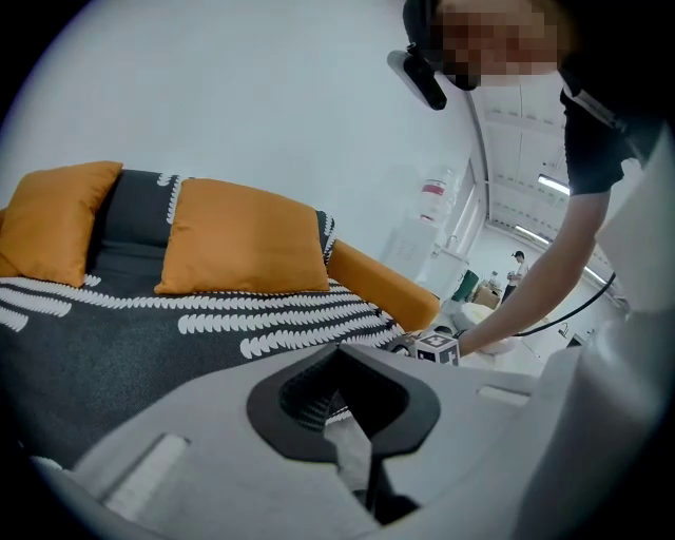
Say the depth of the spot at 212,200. about 0.38 m
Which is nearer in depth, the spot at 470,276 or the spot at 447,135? the spot at 447,135
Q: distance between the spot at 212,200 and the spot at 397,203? about 1.22 m
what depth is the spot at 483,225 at about 4.28 m
